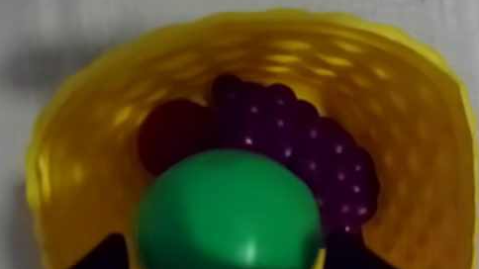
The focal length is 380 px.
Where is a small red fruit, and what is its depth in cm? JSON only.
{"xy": [167, 132], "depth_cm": 22.2}
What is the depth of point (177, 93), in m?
0.22
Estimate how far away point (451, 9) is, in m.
0.23
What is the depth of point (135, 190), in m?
0.23
